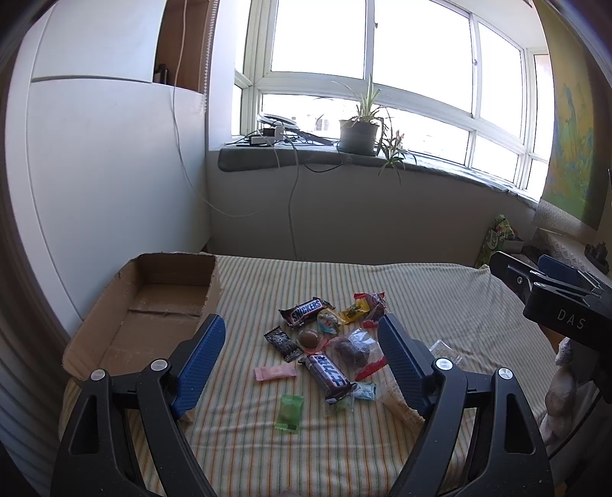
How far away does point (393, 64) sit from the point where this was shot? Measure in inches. Around 43.0 in.
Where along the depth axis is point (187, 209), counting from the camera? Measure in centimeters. Around 62.1 cm.
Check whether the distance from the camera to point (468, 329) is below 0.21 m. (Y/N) N.
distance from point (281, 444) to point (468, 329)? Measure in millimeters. Around 338 mm.
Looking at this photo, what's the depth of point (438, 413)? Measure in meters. Around 0.048 m.
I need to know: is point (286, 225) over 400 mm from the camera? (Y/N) Y.
